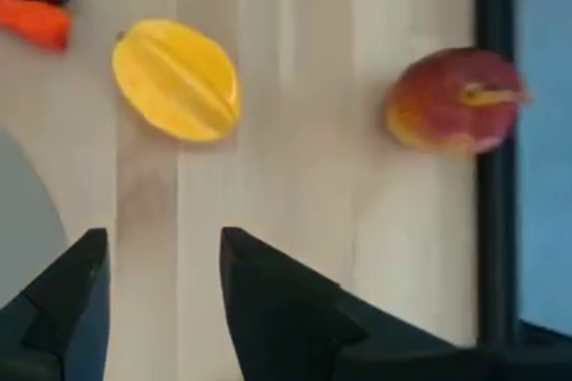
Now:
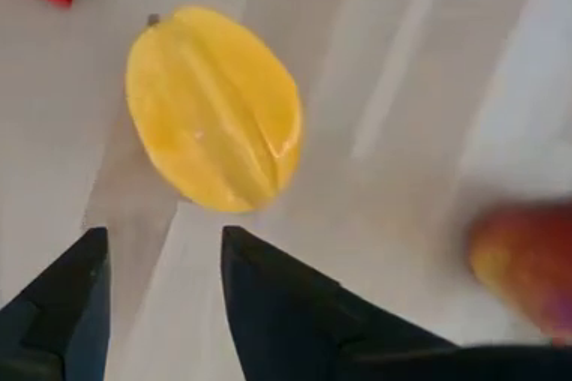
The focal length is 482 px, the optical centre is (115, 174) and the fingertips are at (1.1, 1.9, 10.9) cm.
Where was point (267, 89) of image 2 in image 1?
[208, 58]
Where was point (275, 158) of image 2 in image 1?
[228, 102]
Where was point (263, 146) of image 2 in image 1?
[216, 90]
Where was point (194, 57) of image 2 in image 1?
[153, 47]
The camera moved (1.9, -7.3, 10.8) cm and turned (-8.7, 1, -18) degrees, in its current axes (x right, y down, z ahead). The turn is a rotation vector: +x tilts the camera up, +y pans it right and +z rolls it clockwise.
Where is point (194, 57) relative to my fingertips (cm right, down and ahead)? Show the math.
Match in image 1: (153, 47)
Lens distortion: small
With the camera's turn undone = (153, 47) rotated by (8.7, -1, 18) degrees = (197, -16)
Disparity in y = -16 - 57 = -73 px
Pixels from centre = -16 - 174 = -190 px
Depth = (focal length * move down - pixels from centre * move ahead) / disparity = (482 * (-7.3) - (-190) * 10.8) / (-73) = (-3518.6 - (-2052)) / (-73) = -1466.6 / (-73) = 20.1 cm
Right of the camera = (x - centre x) * depth / focal length = (194 - 115) * 20.1 / 482 = 3.3 cm
Down from the camera = (y - centre y) * depth / focal length = (57 - 174) * 20.1 / 482 = -4.9 cm
From the fingertips = (right, down, depth) - fingertips = (3.3, -4.9, 20.1) - (1.1, 1.9, 10.9) = (2.2, -6.8, 9.2) cm
Between the fingers? no
